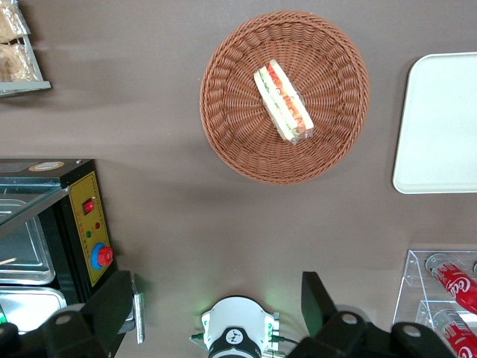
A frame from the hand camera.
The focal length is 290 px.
Prompt: Find the gripper-frame vertical offset from the pointing axis to the sandwich at <283, 101>. Reply in plain English.
Response: That's 5.1 inches up, gripper frame.

Prompt: How much further along its pointing direction must the tool tip go to reach the level of the basket at <231, 126>? Reply in plain English.
Response: Roughly 16.6 inches.

Prompt: Does the TCP fall short of the sandwich at <283, 101> after 20 inches along its heading? (Y/N)
Response: N

Prompt: How far laterally do the gripper fingers have to travel to be aligned with the sandwich at <283, 101>? Reply in plain English.
Response: 3.3 inches right to line up with the sandwich at <283, 101>.

